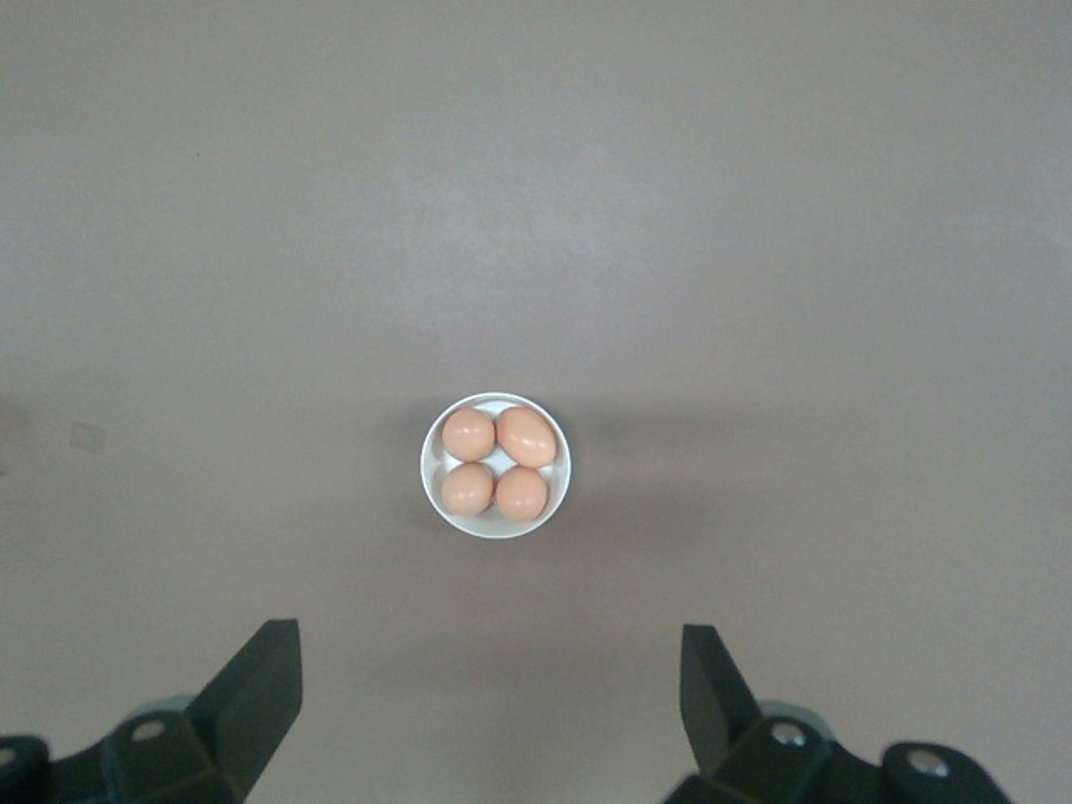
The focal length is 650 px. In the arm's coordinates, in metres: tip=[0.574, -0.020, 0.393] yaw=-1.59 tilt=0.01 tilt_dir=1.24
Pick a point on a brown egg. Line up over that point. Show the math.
Brown egg: pixel (523, 431)
Spot straight below the gripper: (526, 429)
Error right in the image ≈ -0.003 m
Error up in the image ≈ -0.002 m
Image right, in the arm's axes = (cos(yaw), sin(yaw)) = (cos(-1.59), sin(-1.59)) = (-0.019, -1.000)
Image up, in the arm's axes = (-sin(yaw), cos(yaw)) = (1.000, -0.019)
Move = error right · image right + error up · image up = -0.003 · (-0.019, -1.000) + (-0.002) · (1.000, -0.019) = (-0.002, 0.003) m
New position = tip + move = (0.574, -0.020) + (-0.002, 0.003) = (0.572, -0.017) m
Distance to move = √((-0.002)² + 0.003²) = 0.004 m
Lined up to begin with (within 0.02 m)? 0.004 < 0.02, so yes
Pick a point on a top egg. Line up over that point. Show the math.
Top egg: pixel (471, 427)
Spot straight below the gripper: (526, 429)
Error right in the image ≈ -0.044 m
Error up in the image ≈ 0.002 m
Image right, in the arm's axes = (cos(yaw), sin(yaw)) = (cos(-1.59), sin(-1.59)) = (-0.019, -1.000)
Image up, in the arm's axes = (-sin(yaw), cos(yaw)) = (1.000, -0.019)
Move = error right · image right + error up · image up = -0.044 · (-0.019, -1.000) + 0.002 · (1.000, -0.019) = (0.003, 0.044) m
New position = tip + move = (0.574, -0.020) + (0.003, 0.044) = (0.577, 0.024) m
Distance to move = √(0.003² + 0.044²) = 0.044 m
Lined up to begin with (within 0.02 m)? 0.044 ≥ 0.02, so no
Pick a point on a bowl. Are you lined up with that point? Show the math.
Bowl: pixel (438, 461)
Spot straight below the gripper: (526, 429)
Error right in the image ≈ -0.074 m
Error up in the image ≈ -0.028 m
Image right, in the arm's axes = (cos(yaw), sin(yaw)) = (cos(-1.59), sin(-1.59)) = (-0.019, -1.000)
Image up, in the arm's axes = (-sin(yaw), cos(yaw)) = (1.000, -0.019)
Move = error right · image right + error up · image up = -0.074 · (-0.019, -1.000) + (-0.028) · (1.000, -0.019) = (-0.027, 0.075) m
New position = tip + move = (0.574, -0.020) + (-0.027, 0.075) = (0.547, 0.055) m
Distance to move = √((-0.027)² + 0.075²) = 0.080 m
Lined up (within 0.02 m)? 0.080 ≥ 0.02, so no
